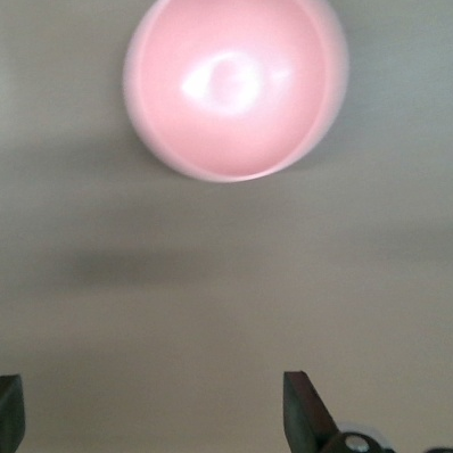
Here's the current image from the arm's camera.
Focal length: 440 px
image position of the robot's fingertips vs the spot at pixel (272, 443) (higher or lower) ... Higher.
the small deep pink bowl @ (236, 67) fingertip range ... 10in.
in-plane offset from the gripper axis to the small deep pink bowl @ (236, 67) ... 2in right; 6in up.
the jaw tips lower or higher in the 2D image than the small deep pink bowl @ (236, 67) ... Lower.
